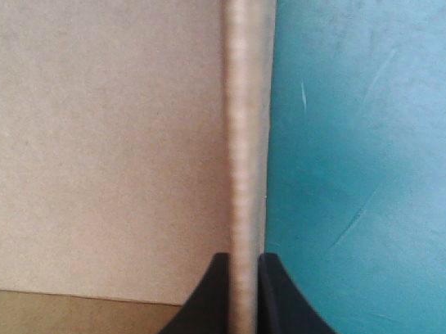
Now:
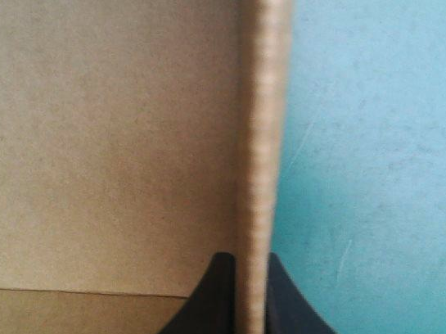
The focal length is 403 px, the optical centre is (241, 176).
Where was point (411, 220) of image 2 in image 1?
out of view
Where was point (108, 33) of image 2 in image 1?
out of view
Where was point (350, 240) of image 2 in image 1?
[391, 50]
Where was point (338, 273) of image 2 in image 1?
[365, 90]
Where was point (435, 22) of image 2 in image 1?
out of view
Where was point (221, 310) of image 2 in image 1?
on the gripper
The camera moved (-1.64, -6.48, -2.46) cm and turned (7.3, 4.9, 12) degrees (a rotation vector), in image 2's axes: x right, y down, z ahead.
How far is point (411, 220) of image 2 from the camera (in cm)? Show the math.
In image 1: out of view, so can't triangulate
Depth by eye: about 18.0 cm
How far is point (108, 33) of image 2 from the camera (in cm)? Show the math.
In image 1: out of view, so can't triangulate
Depth by eye: about 15.2 cm
